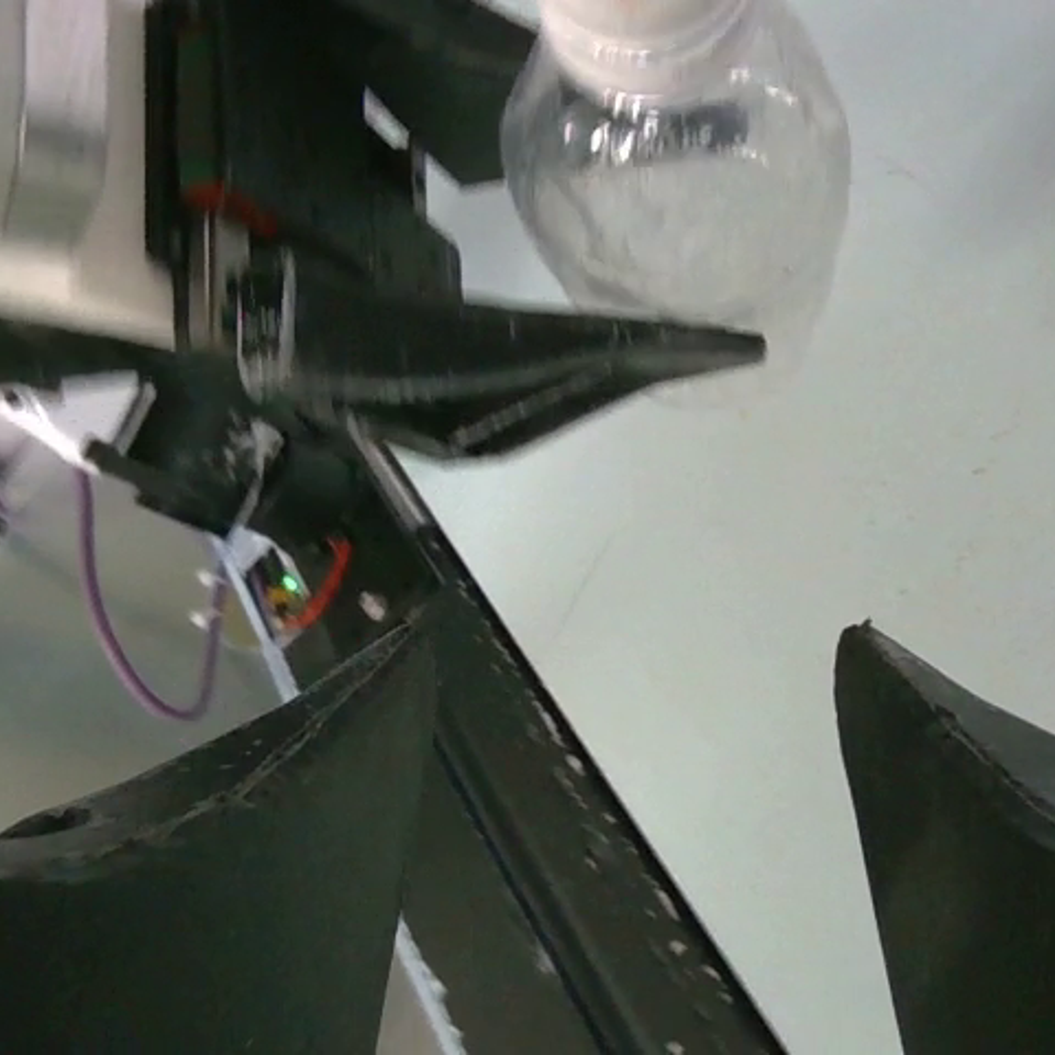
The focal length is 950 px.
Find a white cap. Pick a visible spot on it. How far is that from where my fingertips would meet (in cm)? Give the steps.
Where the fingertips would meet: pixel (632, 642), depth ≈ 14.9 cm
White cap: pixel (631, 45), depth ≈ 12.6 cm
Forward = object depth − fingertip depth = 12.6 − 14.9 = -2.3 cm
Right of the fingertips ≈ 0.0 cm
Down from the fingertips ≈ -8.3 cm
Total distance = √(forward² + right² + down²) = √((-2.3)² + 0.0² + (-8.3)²) = 8.6 cm
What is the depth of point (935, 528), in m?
0.414
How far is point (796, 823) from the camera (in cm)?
39.8
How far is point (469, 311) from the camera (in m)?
0.190
